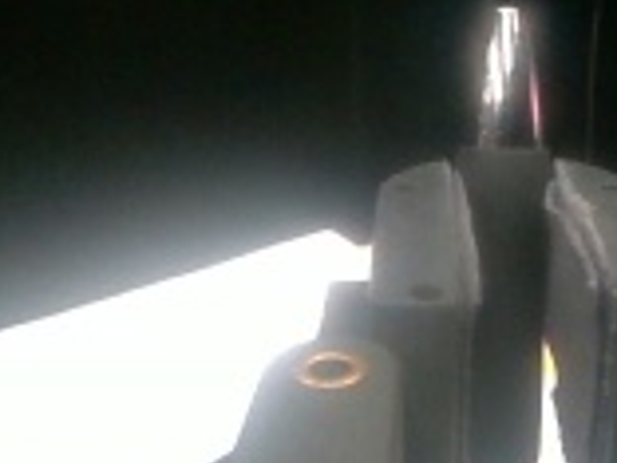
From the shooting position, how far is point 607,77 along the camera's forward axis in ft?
4.389

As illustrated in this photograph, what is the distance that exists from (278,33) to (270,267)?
445 mm

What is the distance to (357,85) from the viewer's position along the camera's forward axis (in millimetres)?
1025

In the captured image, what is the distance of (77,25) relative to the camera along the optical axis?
80.2 centimetres

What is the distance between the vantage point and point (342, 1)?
978 millimetres

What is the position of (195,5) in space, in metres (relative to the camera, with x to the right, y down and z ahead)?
(-0.107, -0.222, 0.864)

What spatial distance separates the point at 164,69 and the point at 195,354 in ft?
1.497

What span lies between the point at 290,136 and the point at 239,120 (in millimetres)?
73

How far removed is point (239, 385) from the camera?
1.464ft

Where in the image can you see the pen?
[500, 334]

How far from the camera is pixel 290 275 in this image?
1.797ft

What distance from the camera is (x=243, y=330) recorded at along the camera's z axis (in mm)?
492

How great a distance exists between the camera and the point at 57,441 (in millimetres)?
418

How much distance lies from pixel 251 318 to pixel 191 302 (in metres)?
0.043

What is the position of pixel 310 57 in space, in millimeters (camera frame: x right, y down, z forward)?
(5, -196, 972)
